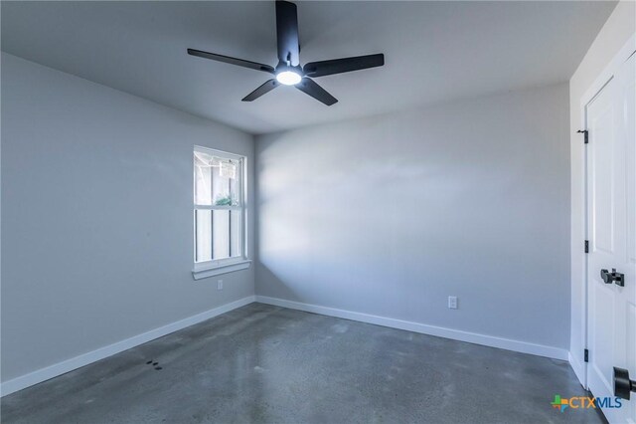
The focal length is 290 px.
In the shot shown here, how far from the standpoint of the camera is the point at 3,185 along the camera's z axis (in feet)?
6.97

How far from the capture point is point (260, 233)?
4363mm

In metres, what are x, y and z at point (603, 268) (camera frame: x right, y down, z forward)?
(1.83, 0.36, 1.88)

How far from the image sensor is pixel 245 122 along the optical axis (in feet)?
12.4

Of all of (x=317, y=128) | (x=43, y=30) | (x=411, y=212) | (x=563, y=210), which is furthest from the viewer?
(x=317, y=128)

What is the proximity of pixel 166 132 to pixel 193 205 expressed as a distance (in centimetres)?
87

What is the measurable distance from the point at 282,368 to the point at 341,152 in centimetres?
249

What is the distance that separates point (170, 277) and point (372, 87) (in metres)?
2.91

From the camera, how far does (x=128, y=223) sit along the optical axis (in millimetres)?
2887

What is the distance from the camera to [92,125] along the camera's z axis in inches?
103

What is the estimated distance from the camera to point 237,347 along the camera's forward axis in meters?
2.85

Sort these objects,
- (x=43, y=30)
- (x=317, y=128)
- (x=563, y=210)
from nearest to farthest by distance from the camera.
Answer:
(x=43, y=30)
(x=563, y=210)
(x=317, y=128)

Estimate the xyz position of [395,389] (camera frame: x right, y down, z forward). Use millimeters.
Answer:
(572, 1317, 2170)

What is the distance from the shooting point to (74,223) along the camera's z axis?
2.50m

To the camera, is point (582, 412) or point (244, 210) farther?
point (244, 210)

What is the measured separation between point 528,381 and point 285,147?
141 inches

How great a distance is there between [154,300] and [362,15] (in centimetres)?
320

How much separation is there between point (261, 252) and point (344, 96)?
2517 millimetres

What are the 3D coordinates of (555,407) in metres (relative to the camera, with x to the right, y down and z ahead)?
(1.59, 1.31, 1.96)

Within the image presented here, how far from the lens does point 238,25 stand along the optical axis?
1862 millimetres

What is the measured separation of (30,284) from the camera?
7.37 feet

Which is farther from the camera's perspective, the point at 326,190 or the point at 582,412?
the point at 326,190

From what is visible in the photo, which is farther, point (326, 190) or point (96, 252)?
point (326, 190)
